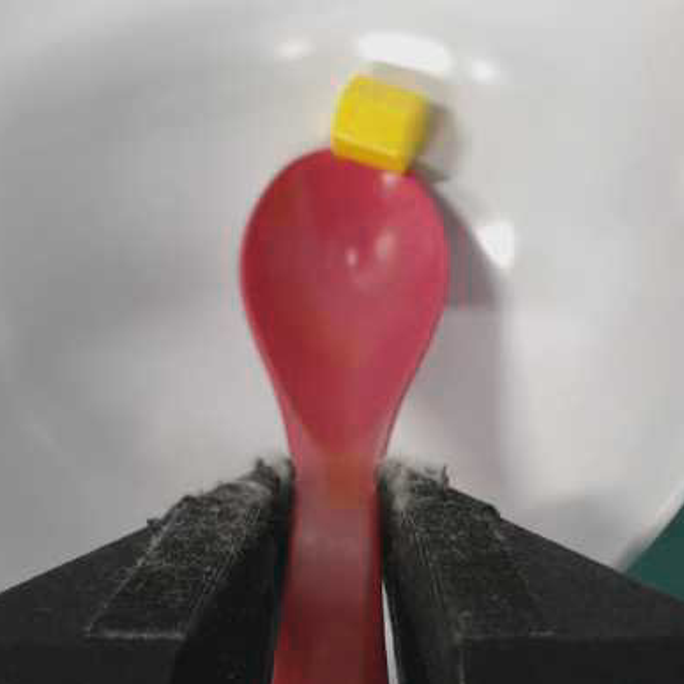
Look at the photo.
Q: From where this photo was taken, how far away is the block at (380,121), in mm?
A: 210 mm from the camera.
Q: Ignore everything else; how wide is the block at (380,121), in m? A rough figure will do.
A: Approximately 0.02 m.
